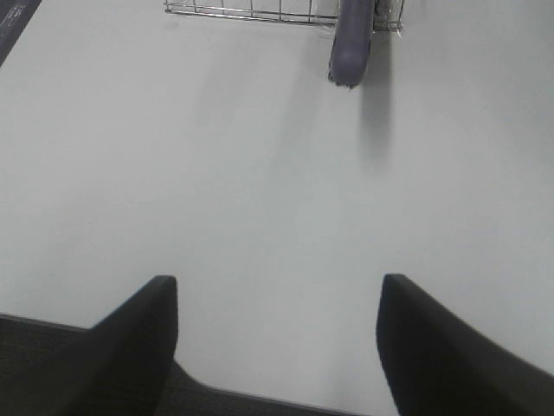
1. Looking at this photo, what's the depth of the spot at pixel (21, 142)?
~17.5in.
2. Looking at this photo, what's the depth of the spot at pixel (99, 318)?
~13.5in.
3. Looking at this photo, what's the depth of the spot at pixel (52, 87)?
~19.2in.
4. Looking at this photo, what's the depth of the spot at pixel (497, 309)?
~13.5in.
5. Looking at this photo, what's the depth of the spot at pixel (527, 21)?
~21.3in.
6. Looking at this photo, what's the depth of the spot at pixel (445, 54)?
~20.1in.
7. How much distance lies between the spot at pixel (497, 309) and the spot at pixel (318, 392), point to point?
~6.1in.
